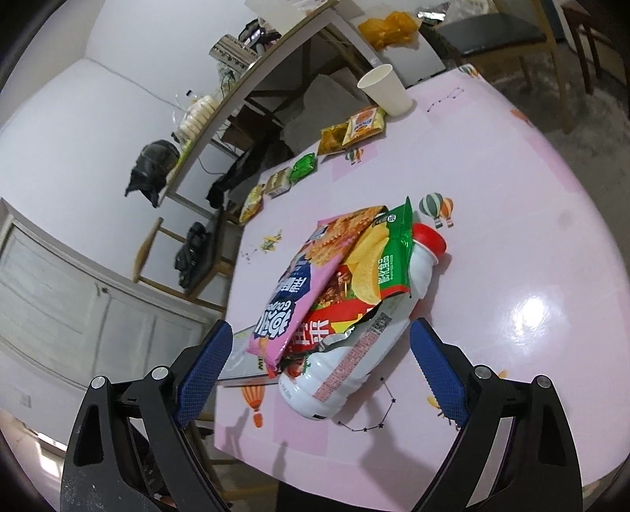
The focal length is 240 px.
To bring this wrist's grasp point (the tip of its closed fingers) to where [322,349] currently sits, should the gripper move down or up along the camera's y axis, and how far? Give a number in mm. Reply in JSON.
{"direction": "down", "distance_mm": 33}

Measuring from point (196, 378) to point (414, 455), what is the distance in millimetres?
181

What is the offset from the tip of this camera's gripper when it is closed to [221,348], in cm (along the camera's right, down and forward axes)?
(-4.4, 0.2, -3.6)

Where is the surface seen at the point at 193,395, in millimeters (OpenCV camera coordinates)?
(-45, 47, 65)

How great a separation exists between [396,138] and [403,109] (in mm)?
73

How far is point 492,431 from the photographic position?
0.041 m

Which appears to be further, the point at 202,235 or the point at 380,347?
the point at 202,235

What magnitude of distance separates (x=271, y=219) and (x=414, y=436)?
0.458 m

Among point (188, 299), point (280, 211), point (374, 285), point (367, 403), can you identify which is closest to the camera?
point (374, 285)

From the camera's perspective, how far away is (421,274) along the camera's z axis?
17.4cm

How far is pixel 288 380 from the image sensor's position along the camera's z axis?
184 millimetres

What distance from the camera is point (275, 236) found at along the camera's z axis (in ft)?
1.486

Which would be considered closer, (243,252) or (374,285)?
(374,285)

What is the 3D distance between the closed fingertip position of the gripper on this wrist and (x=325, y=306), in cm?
5.6

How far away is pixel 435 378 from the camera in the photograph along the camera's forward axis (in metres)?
0.079

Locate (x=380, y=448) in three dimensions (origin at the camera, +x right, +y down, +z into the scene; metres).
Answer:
(0.051, 0.167, 0.161)

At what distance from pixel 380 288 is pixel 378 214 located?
4.06 inches

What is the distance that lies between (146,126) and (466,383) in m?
2.324

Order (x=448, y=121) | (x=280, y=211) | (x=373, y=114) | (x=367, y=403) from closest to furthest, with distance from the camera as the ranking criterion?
(x=367, y=403)
(x=448, y=121)
(x=373, y=114)
(x=280, y=211)

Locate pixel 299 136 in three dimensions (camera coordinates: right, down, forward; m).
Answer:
(-0.111, -0.604, 1.078)

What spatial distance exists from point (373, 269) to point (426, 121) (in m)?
0.274

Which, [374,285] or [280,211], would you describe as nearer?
[374,285]

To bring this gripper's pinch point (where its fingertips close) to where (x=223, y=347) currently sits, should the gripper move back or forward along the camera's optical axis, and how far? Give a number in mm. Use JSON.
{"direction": "back", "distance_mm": 35}

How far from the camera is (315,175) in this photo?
1.485 feet

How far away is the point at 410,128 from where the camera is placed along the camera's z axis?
318 mm

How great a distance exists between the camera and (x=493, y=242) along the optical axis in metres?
0.174

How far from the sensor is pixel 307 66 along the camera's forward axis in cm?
117.7
